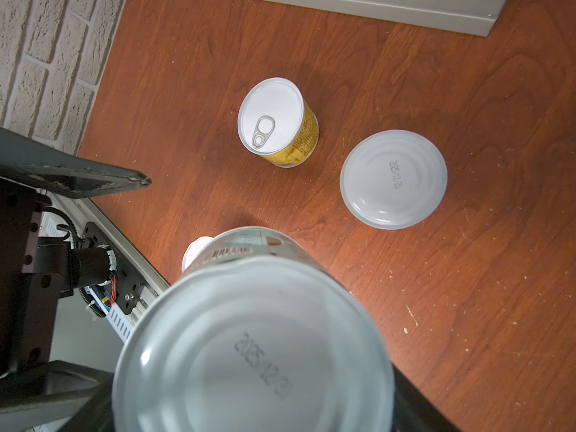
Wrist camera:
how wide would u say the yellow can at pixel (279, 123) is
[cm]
The estimated width of the yellow can at pixel (279, 123) is 9.2 centimeters.

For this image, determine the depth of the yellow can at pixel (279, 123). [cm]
The range from the camera to the yellow can at pixel (279, 123) is 24.8 centimeters.

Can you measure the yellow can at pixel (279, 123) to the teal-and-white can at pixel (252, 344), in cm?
Straight-line distance, the yellow can at pixel (279, 123) to the teal-and-white can at pixel (252, 344): 21.8 centimeters.

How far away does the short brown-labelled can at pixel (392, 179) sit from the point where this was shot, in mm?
From the viewpoint of this photo, the short brown-labelled can at pixel (392, 179) is 195 millimeters away.

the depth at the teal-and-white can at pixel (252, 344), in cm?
The camera is separated from the teal-and-white can at pixel (252, 344) by 6.5 centimeters.

